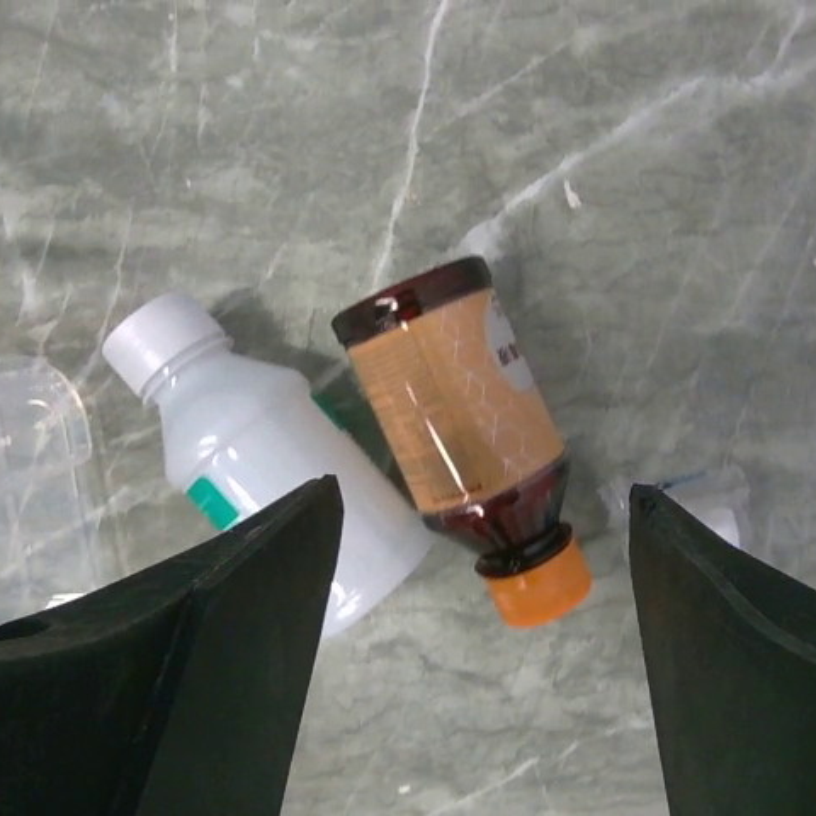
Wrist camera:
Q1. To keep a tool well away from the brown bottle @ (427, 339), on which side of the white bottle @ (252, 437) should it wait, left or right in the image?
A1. Left.

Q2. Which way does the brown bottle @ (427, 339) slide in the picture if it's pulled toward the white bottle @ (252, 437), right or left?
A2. Left.

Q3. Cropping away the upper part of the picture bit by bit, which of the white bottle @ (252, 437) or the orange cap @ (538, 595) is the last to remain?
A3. The orange cap.

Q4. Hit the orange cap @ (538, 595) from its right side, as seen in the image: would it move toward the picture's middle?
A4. Yes.

